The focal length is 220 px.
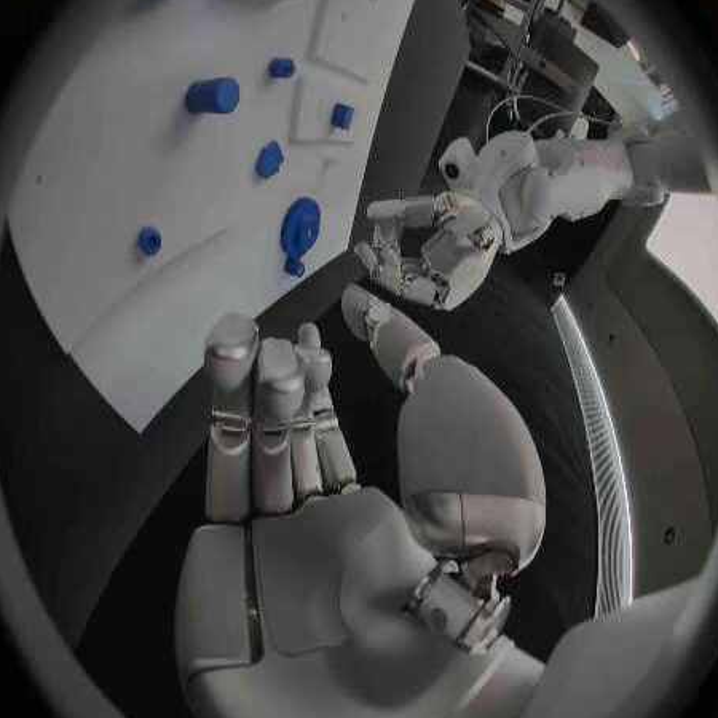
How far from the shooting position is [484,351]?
3.878ft

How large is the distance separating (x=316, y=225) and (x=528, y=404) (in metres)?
1.428

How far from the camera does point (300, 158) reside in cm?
18.0

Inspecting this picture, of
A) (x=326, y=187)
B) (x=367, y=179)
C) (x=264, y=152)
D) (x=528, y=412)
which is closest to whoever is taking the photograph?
(x=264, y=152)

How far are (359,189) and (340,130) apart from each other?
12.8 centimetres

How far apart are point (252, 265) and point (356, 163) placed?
0.642 feet

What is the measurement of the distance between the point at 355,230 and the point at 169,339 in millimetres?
356

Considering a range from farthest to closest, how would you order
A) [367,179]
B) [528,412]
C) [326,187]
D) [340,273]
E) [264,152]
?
[528,412]
[340,273]
[367,179]
[326,187]
[264,152]

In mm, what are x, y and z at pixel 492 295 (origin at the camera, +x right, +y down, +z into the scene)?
(1162, -449, 1651)

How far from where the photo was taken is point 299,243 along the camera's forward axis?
0.754 feet

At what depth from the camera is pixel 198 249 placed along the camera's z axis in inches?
5.27

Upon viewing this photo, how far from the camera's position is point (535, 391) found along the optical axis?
3.861 ft

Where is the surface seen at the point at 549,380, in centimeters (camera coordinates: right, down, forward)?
(153.4, 12.7, 132.9)

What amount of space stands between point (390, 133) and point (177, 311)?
1.266ft

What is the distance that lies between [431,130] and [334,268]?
0.439 metres

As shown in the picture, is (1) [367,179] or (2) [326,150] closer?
(2) [326,150]

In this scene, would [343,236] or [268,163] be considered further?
[343,236]

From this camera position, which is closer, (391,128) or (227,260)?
(227,260)

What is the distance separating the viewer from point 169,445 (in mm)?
200

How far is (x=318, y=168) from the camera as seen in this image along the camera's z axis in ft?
0.690

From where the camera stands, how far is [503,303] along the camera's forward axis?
1673mm

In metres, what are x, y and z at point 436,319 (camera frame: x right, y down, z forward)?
(0.439, -0.180, 1.176)

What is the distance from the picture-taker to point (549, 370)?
1.410 m
